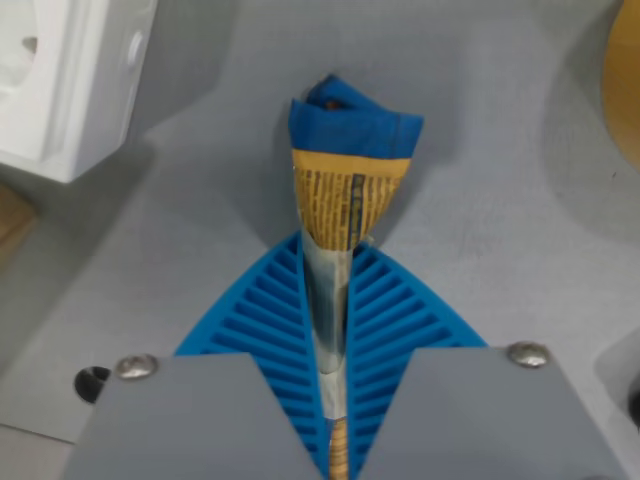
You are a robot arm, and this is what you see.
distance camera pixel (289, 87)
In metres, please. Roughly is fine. 0.18
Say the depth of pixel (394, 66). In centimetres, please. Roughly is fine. 18
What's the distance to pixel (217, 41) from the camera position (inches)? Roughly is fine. 7
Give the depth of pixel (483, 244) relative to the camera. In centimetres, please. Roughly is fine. 20
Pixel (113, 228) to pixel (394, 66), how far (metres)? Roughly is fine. 0.10
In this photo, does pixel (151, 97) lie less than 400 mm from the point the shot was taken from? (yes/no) Yes
